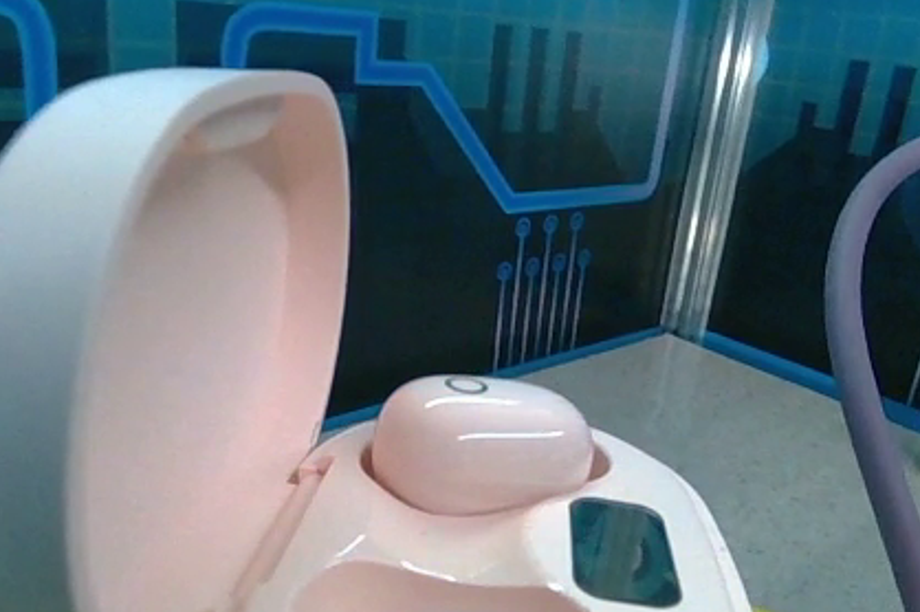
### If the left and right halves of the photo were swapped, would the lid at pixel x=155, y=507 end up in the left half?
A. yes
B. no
B

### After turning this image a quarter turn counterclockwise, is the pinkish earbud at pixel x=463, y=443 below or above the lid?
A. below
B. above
B

